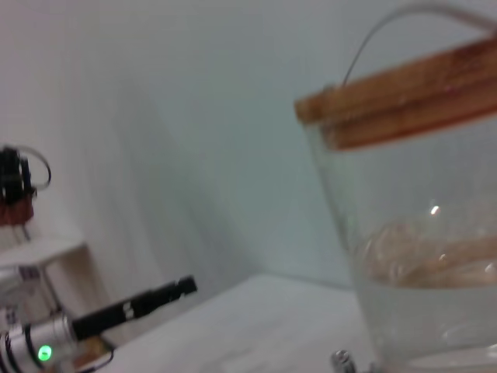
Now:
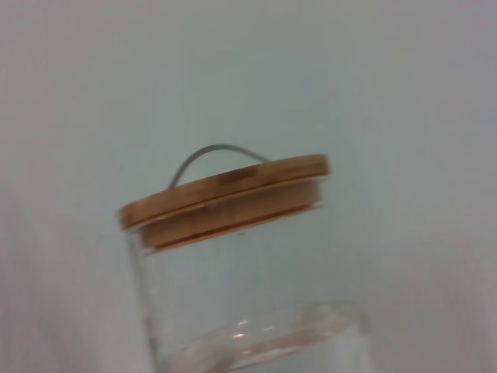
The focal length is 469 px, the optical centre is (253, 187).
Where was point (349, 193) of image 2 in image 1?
out of view
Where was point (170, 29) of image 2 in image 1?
out of view
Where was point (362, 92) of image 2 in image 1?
out of view
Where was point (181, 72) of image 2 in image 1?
out of view
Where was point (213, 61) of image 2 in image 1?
out of view
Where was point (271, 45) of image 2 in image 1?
out of view
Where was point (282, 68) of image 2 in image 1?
out of view
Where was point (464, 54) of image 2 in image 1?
out of view
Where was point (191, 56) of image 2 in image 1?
out of view
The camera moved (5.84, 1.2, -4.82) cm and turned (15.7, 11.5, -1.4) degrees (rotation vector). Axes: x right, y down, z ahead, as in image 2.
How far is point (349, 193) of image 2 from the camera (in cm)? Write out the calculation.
In image 1: out of view, so can't triangulate
Estimated depth ≈ 34.5 cm
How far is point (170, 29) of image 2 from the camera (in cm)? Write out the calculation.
In image 1: out of view, so can't triangulate
Estimated depth ≈ 39.1 cm
